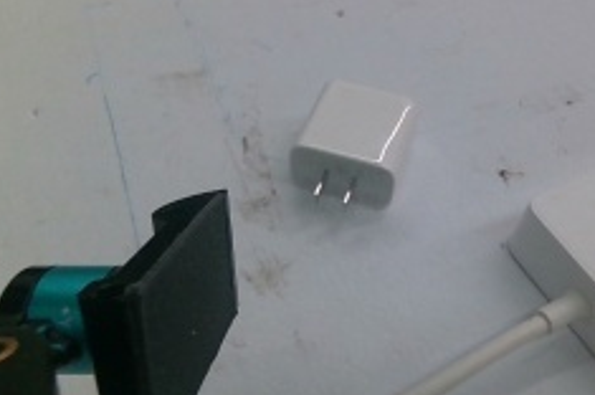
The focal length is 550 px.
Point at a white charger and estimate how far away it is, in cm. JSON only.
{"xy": [350, 150], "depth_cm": 23.2}
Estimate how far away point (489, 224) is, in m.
0.25
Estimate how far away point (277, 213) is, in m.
0.24
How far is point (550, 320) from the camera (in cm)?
20.3
